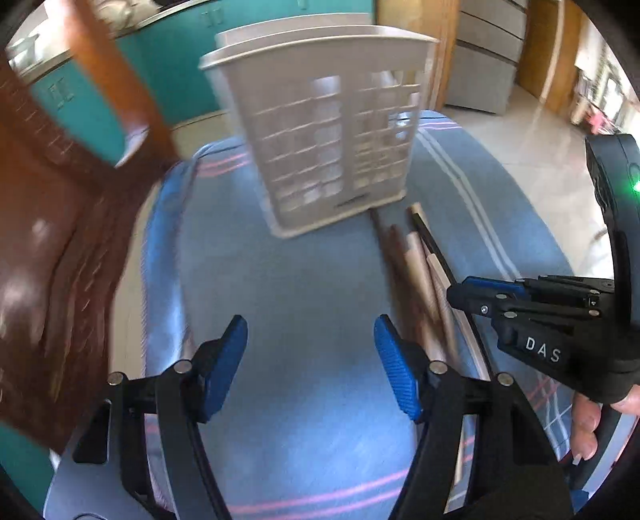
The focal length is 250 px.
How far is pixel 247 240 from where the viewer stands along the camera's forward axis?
0.588ft

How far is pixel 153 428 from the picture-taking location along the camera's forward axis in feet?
0.32

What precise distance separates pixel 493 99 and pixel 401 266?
1867 mm

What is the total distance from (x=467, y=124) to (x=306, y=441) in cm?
160.6

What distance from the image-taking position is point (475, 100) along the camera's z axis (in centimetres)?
109.0

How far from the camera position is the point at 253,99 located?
10.5 cm

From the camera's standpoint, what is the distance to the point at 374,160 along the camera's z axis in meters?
0.16

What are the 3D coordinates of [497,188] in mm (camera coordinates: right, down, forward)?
(181, -68, 180)

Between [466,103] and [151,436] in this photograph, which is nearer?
[151,436]

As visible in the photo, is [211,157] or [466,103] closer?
[211,157]

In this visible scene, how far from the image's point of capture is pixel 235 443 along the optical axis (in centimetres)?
10.6

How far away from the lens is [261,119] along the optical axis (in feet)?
0.38

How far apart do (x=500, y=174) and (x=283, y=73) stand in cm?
22.9

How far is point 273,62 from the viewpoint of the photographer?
3.58 inches

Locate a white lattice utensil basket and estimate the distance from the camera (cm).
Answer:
(328, 131), 13.5 cm

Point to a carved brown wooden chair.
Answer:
(59,240)

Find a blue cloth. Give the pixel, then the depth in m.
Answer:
(280, 280), 0.160 m

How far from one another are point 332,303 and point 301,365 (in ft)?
0.14

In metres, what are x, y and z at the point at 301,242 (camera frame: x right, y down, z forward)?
(-0.006, -0.012, 0.174)

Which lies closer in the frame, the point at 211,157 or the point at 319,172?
the point at 319,172
